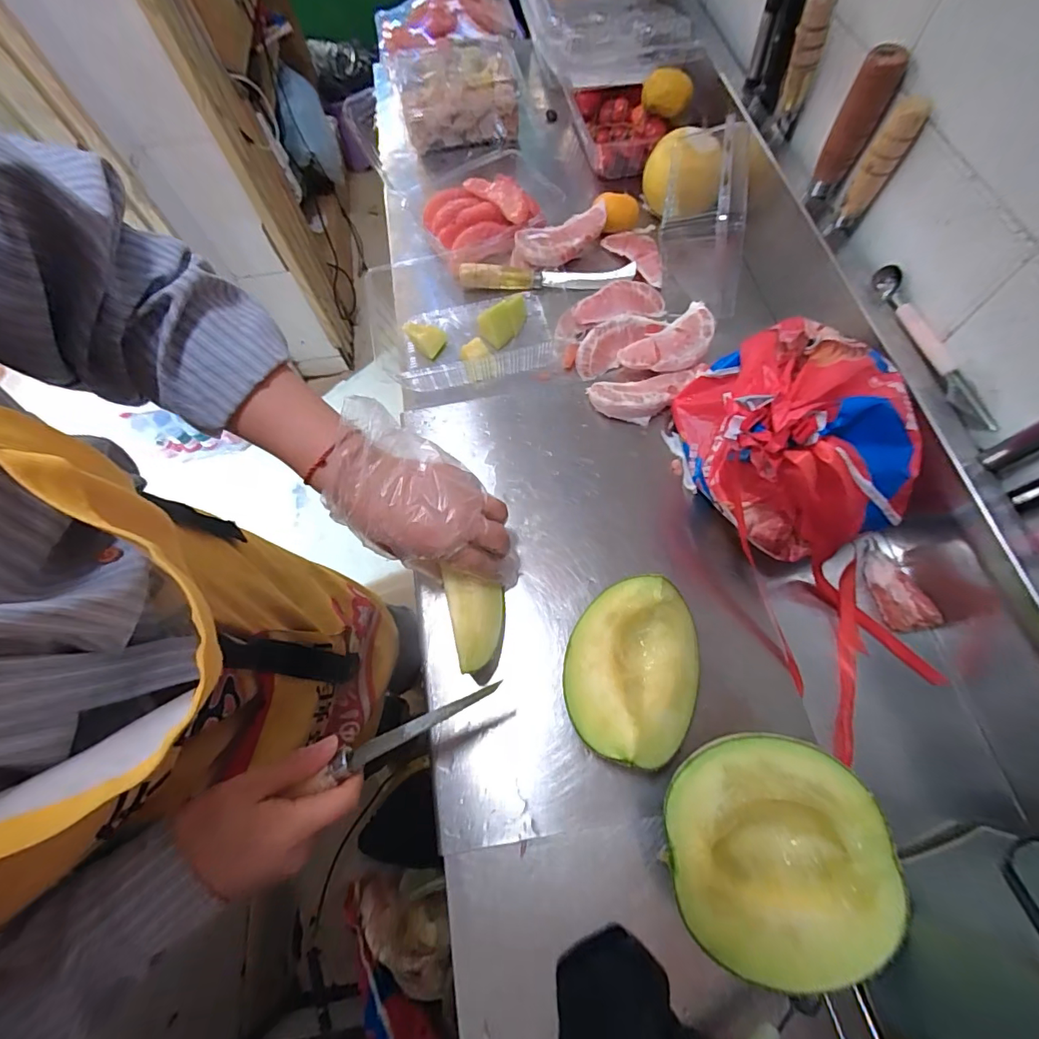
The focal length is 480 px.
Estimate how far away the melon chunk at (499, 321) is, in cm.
52.5
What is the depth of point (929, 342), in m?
0.382
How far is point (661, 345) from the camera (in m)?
0.483
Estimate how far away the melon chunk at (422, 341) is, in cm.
52.9
